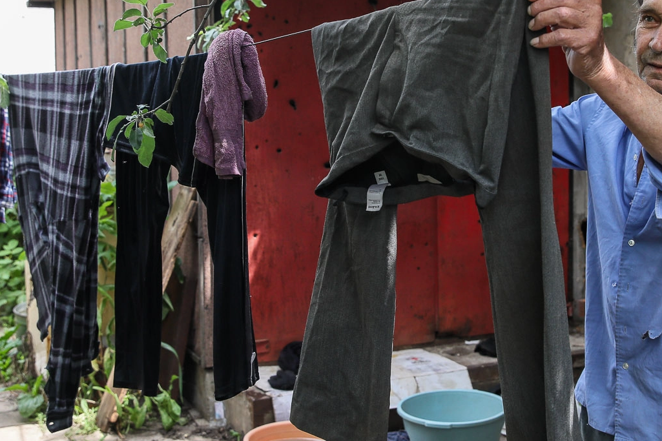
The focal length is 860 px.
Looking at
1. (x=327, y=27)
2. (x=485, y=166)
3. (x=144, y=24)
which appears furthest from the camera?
(x=144, y=24)

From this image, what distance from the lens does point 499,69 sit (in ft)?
5.45

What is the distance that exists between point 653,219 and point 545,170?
0.52 meters

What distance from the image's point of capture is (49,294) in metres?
3.58

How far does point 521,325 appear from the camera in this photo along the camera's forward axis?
168 centimetres

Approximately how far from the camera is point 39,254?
3.67 meters

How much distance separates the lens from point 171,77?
2.80m

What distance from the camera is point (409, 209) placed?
5787 millimetres

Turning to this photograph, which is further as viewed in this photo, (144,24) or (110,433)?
(110,433)

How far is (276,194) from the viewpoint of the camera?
18.1 feet

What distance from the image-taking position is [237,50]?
2546 millimetres

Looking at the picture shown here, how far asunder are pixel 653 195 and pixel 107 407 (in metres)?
4.38

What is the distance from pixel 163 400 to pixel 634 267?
4.10 meters

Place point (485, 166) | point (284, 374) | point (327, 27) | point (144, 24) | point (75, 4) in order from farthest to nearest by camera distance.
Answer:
point (75, 4) > point (284, 374) > point (144, 24) > point (327, 27) > point (485, 166)

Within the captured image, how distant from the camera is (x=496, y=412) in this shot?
467 cm

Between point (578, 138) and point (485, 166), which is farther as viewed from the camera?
point (578, 138)

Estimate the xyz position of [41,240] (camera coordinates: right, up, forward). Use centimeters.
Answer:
(-118, -8, 364)

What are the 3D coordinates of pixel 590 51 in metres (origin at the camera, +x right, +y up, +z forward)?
(0.49, 0.32, 1.58)

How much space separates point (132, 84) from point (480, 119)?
163 cm

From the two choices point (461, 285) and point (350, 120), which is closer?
point (350, 120)

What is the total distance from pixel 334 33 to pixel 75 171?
1.58 metres

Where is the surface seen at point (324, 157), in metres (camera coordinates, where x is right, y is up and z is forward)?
(-0.04, 0.41, 5.58)

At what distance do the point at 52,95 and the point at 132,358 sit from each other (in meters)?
1.10
